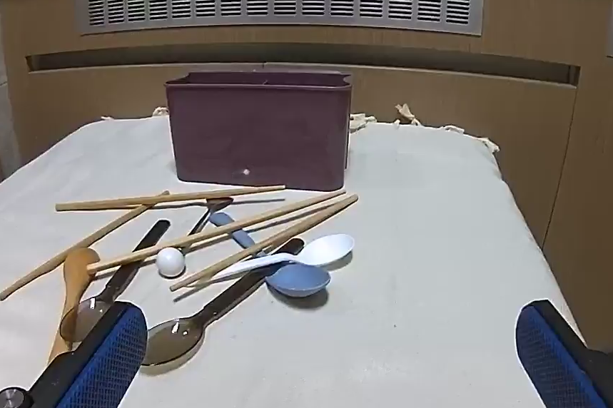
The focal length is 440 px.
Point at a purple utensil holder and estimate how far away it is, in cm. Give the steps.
Pixel: (256, 125)
Endpoints: (170, 125), (348, 132)
Span in pixels = sqrt((348 - 170)**2 + (132 - 125)**2) = 178 px
Physical span ~ 18.0 cm
Distance = focal length * physical span / span in pixels = 440 * 18.0 / 178 = 44.5 cm
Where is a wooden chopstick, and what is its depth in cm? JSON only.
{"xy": [240, 190], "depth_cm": 40.8}
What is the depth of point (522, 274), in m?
0.314
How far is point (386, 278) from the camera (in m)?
0.311
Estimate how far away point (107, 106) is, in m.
0.636
